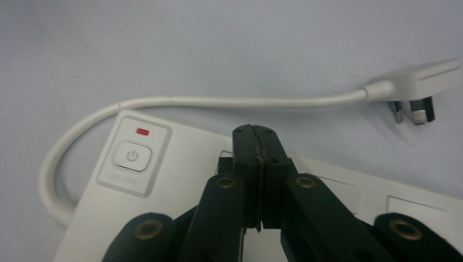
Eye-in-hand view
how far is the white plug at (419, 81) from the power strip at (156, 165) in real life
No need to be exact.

about 15 cm

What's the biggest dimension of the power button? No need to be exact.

about 2 cm

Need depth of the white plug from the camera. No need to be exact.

about 13 cm

